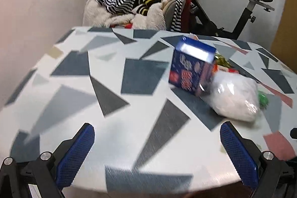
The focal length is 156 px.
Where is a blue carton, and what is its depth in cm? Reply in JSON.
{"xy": [191, 68], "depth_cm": 29.2}
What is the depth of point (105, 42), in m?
0.496
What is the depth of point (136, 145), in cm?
21.3
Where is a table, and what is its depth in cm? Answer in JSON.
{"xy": [96, 117], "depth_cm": 24.5}
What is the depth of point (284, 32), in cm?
56.7
